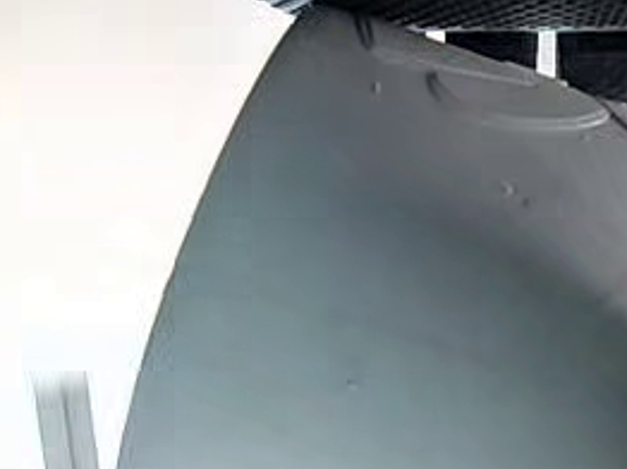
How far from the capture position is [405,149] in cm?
7.0

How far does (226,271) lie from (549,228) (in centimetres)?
3.0

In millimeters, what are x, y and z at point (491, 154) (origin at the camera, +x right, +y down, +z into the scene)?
(17, -8, 69)

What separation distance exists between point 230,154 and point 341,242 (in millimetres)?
13

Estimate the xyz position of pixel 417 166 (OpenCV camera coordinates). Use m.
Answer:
(0.010, -0.007, 0.069)

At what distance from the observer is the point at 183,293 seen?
7.1cm

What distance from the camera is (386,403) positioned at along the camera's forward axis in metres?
0.066

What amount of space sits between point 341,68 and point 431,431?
3.7 cm

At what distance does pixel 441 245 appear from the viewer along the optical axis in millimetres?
67

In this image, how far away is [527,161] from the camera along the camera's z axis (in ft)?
0.224

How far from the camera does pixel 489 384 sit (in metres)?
0.064

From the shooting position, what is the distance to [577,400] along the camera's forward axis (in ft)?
0.206

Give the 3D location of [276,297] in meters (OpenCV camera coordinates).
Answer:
(-0.003, 0.006, 0.069)

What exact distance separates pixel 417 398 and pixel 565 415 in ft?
0.045

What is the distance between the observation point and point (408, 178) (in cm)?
6.9

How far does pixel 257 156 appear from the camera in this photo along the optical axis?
7.2 cm
